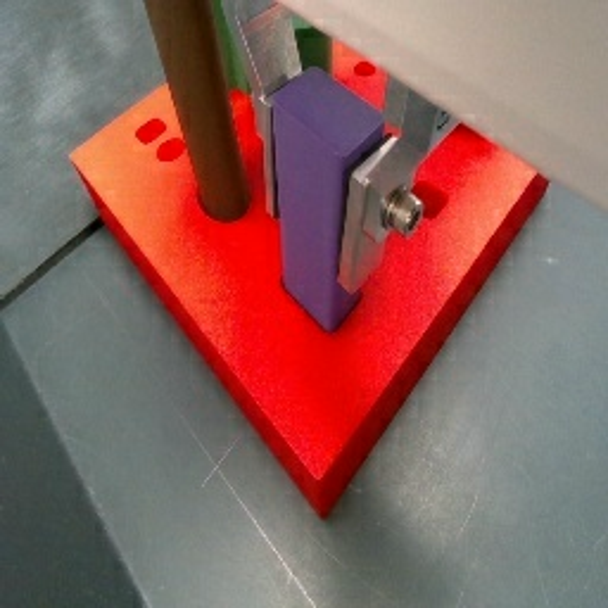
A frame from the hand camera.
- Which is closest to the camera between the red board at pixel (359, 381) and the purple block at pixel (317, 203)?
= purple block
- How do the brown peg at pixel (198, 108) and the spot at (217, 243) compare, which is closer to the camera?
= brown peg at pixel (198, 108)
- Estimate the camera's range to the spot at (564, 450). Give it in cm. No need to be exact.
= 18
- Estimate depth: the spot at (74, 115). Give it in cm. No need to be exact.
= 27
